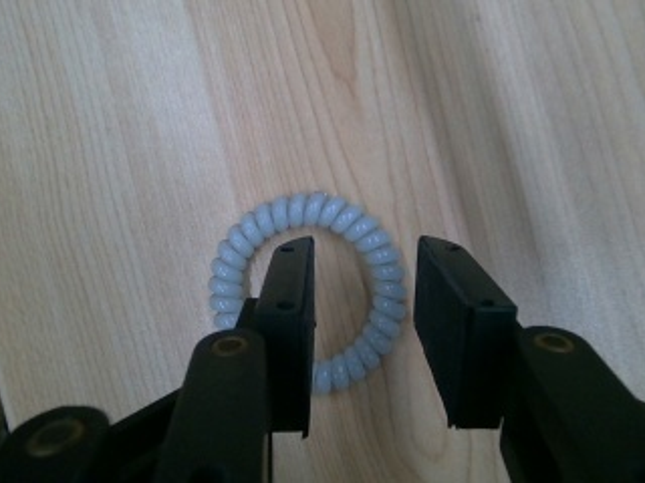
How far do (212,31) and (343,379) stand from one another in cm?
10.3

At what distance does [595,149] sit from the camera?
117 mm

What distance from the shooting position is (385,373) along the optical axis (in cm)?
12.1

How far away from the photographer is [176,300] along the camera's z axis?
0.124 meters

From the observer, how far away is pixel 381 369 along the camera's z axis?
0.121 meters

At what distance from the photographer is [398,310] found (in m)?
0.116

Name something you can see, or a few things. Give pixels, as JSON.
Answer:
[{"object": "pale blue coiled plastic ring", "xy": [385, 272]}]

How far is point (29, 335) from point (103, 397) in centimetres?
2.8

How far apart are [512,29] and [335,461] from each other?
0.129 m

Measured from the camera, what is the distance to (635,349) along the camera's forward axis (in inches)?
4.58

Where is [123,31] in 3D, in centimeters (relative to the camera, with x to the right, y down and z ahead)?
(-5.6, -6.0, 12.4)

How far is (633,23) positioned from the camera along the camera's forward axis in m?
0.116

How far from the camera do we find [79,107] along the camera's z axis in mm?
125

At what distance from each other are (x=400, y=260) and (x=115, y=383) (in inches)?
3.45

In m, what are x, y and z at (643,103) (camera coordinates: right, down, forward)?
(0.087, -0.037, 0.116)
